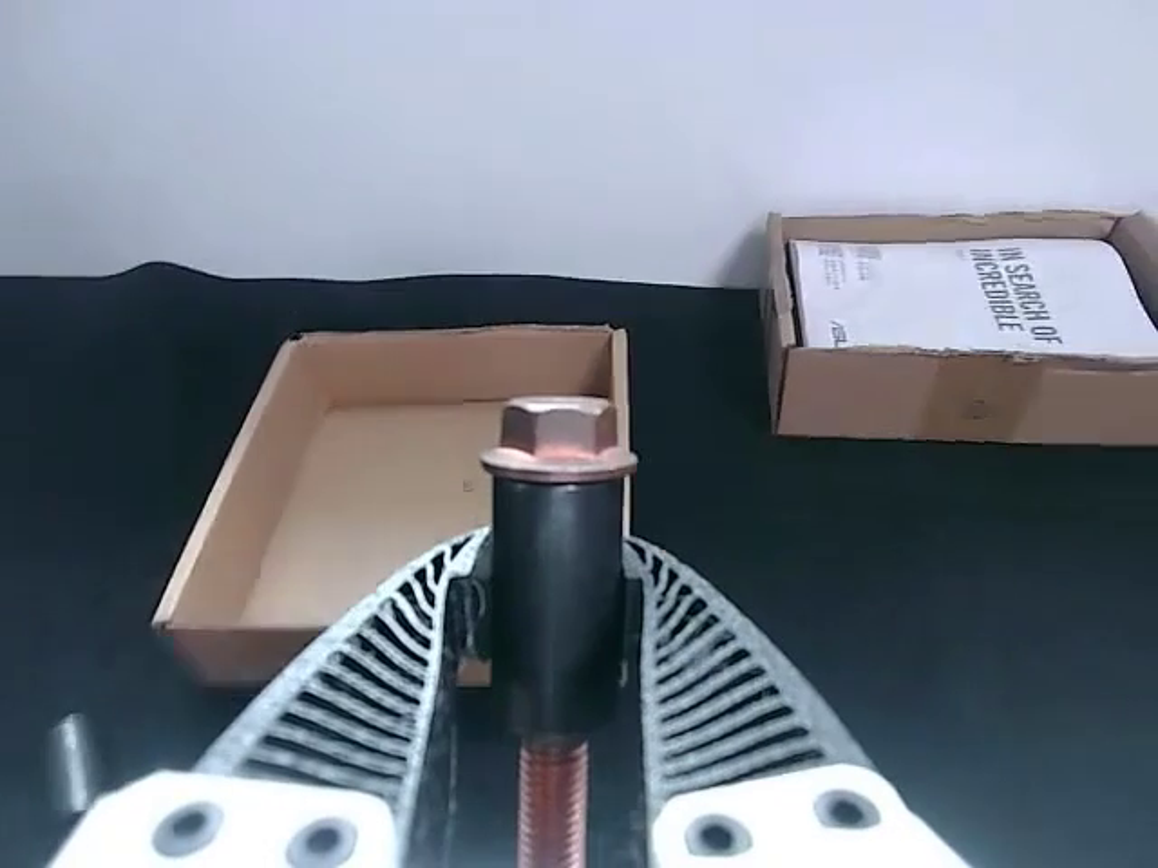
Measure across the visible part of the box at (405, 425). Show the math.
True span ≈ 18.1 cm
Endpoints: (168, 582), (555, 327)
Apparent span = √((555 - 168)² + (582 - 327)²) = 463 px
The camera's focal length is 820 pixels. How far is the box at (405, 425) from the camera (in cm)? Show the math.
Depth = focal length · true span / apparent span = 820 · 18.1 / 463 = 32.1 cm
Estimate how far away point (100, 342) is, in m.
0.44
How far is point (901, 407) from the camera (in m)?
0.34
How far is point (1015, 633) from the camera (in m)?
0.30
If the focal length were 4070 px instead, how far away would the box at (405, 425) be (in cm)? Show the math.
Depth = focal length · true span / apparent span = 4070 · 18.1 / 463 = 159.1 cm
